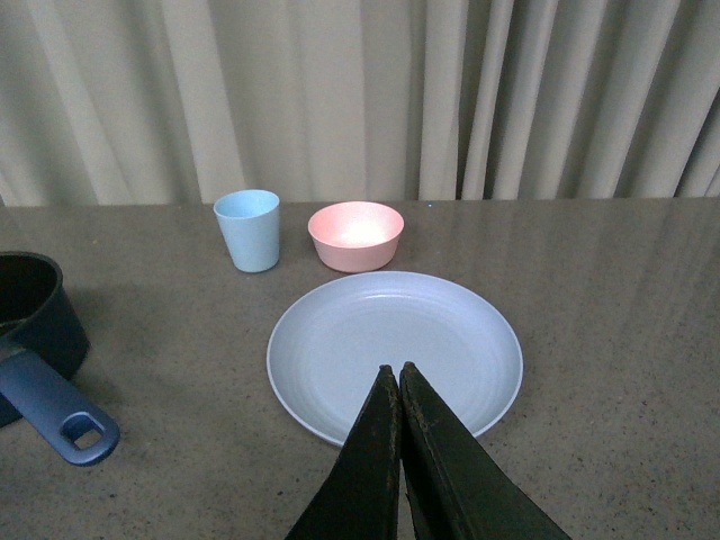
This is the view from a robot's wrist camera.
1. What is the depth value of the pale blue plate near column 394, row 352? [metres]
The depth is 0.417 metres.
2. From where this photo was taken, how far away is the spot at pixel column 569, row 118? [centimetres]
Looks like 63.7 centimetres.
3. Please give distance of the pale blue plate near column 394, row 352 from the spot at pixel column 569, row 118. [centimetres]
My estimate is 45.7 centimetres.
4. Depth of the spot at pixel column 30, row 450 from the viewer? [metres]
Around 0.342 metres.
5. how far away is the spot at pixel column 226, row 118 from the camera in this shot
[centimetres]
It's 63.0 centimetres away.
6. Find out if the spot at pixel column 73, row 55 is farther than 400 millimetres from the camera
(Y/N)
Y
